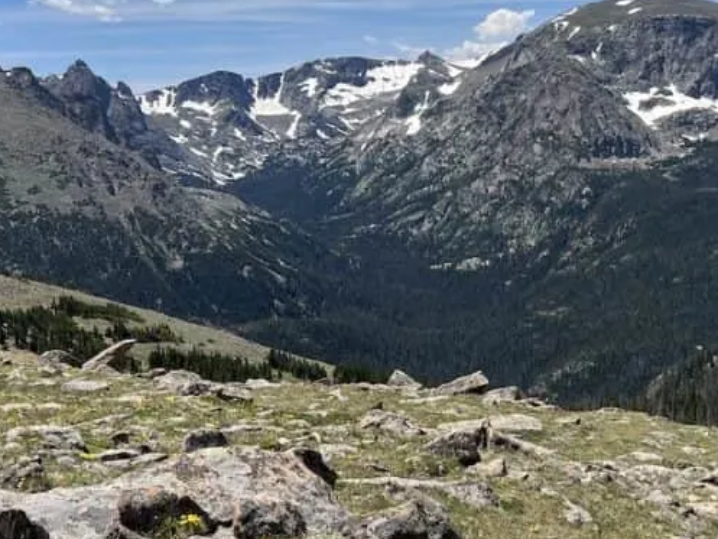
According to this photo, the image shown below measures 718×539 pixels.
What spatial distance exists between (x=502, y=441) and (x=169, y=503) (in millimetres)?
21644

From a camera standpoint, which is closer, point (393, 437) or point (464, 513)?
point (464, 513)

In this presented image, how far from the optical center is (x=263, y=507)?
26.1 metres

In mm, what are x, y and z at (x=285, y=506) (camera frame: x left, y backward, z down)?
(2148, -26495, 7257)

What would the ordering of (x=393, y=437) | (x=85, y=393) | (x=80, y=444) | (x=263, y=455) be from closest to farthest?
(x=263, y=455)
(x=80, y=444)
(x=393, y=437)
(x=85, y=393)

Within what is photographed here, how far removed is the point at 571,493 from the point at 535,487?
72.4 inches

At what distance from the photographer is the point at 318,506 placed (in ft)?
90.3

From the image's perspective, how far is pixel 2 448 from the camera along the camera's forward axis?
3585 cm

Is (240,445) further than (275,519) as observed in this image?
Yes

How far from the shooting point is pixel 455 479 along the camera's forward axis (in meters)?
36.3

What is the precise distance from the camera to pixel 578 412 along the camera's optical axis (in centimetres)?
7073

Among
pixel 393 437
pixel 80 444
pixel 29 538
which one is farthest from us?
pixel 393 437

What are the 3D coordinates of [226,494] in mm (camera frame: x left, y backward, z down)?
(3973, -27118, 6998)

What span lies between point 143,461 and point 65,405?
56.9ft

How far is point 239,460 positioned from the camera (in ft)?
95.9

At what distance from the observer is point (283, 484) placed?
92.1 ft

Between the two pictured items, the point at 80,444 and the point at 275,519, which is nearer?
the point at 275,519

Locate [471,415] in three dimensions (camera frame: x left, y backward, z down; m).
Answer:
(-7.71, -57.54, 10.01)

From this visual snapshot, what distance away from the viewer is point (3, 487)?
2959cm

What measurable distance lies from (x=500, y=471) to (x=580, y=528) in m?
5.85

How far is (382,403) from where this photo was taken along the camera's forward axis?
191 ft

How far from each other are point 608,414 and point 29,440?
50.1 meters

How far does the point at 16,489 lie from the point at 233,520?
812 centimetres
